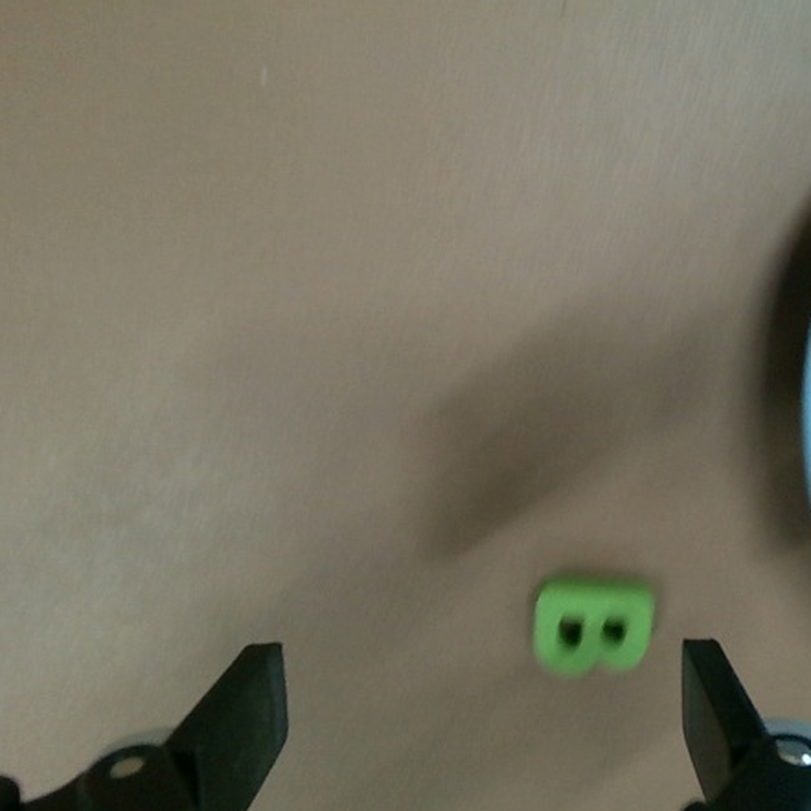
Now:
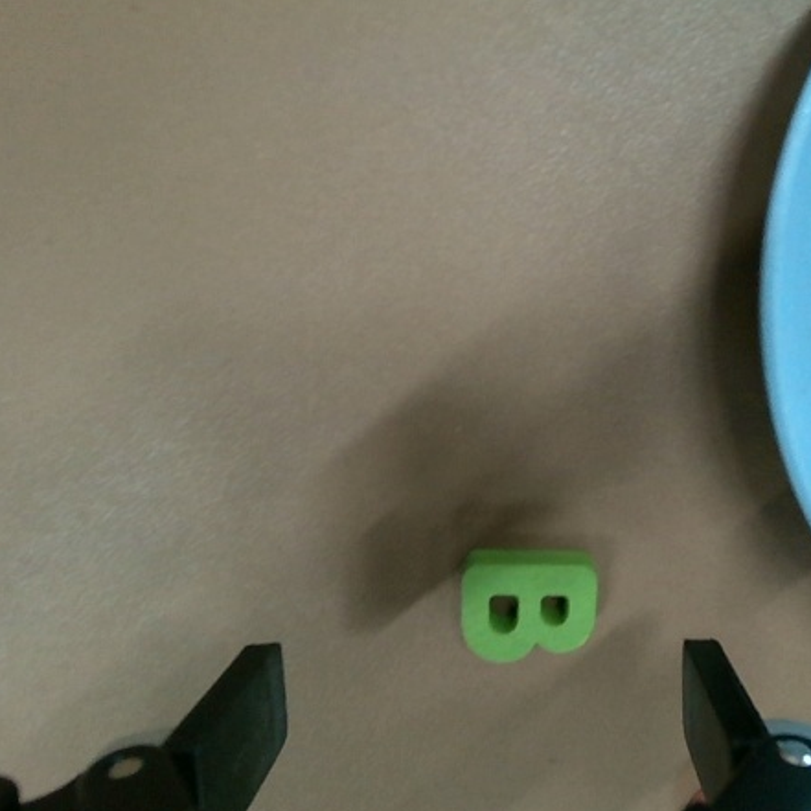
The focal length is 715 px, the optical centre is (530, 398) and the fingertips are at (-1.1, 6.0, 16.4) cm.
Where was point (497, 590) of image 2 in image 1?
[565, 612]
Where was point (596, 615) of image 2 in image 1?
[650, 635]
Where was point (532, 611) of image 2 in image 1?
[595, 630]
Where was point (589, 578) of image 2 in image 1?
[646, 602]
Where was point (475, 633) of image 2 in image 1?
[544, 650]
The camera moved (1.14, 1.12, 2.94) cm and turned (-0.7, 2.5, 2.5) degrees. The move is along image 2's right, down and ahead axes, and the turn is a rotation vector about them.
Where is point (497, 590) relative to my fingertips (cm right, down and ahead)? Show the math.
In image 1: (565, 612)
Lens distortion: small
Corrected for the turn = (565, 612) rotated by (0.7, -2.5, -2.5) degrees = (543, 601)
Disparity in x = 543 - 497 = 46 px
Pixels from centre = 543 - 530 = 13 px
Depth = (focal length · move right - pixels from centre · move ahead) / disparity = (715 · 1.14 - 13 · 2.94) / 46 = (815.1 - 38.22) / 46 = 776.88 / 46 = 16.9 cm
Right of the camera = (x - centre x) · depth / focal length = (497 - 530) · 16.9 / 715 = -0.8 cm
Down from the camera = (y - centre y) · depth / focal length = (590 - 398) · 16.9 / 715 = 4.5 cm
Offset = (right, down, depth) - fingertips = (-0.8, 4.5, 16.9) - (-1.1, 6.0, 16.4) = (0.3, -1.5, 0.5) cm
Between the fingers? maybe
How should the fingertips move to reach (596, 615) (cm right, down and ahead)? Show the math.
In image 1: (650, 635)
Lens distortion: small
Corrected for the turn = (650, 635) rotated by (0.7, -2.5, -2.5) degrees = (628, 619)
Disparity in x = 628 - 596 = 32 px
Pixels from centre = 628 - 530 = 98 px
Depth = (focal length · move right - pixels from centre · move ahead) / disparity = (715 · 1.14 - 98 · 2.94) / 32 = (815.1 - 288.12) / 32 = 526.98 / 32 = 16.5 cm
Right of the camera = (x - centre x) · depth / focal length = (596 - 530) · 16.5 / 715 = 1.5 cm
Down from the camera = (y - centre y) · depth / focal length = (615 - 398) · 16.5 / 715 = 5.0 cm
Offset = (right, down, depth) - fingertips = (1.5, 5.0, 16.5) - (-1.1, 6.0, 16.4) = (2.6, -1.0, 0.1) cm
Between the fingers? maybe
